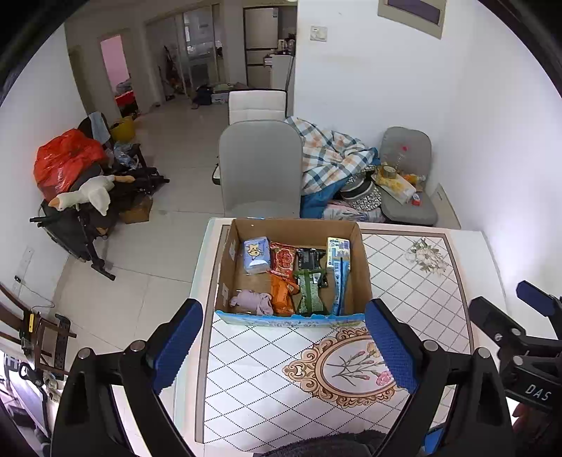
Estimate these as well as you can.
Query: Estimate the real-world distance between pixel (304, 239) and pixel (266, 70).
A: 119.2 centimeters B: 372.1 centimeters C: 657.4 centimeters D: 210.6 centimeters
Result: B
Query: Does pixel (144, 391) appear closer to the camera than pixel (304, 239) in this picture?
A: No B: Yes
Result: B
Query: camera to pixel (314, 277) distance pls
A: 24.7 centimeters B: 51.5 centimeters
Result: B
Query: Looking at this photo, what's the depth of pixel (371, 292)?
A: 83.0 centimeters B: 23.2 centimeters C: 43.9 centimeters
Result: C
